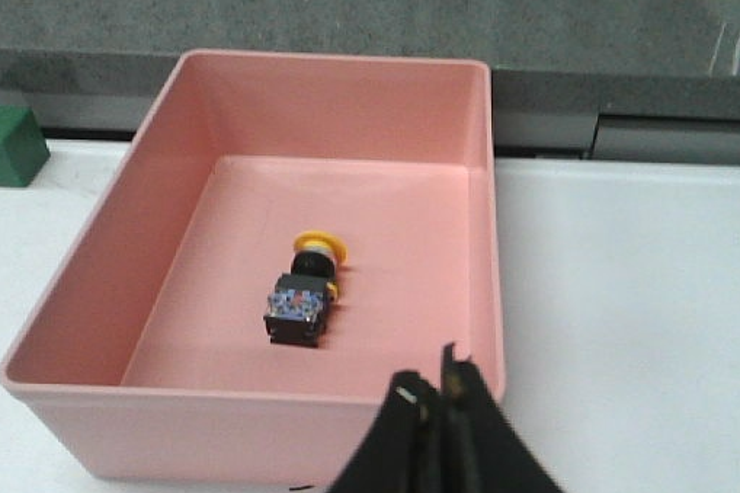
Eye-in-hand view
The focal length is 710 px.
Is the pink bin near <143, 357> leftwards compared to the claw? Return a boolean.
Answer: True
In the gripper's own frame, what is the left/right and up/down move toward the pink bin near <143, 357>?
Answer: 18.8 cm to the left; 17.2 cm down.
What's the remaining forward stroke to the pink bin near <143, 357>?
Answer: 30.8 cm.
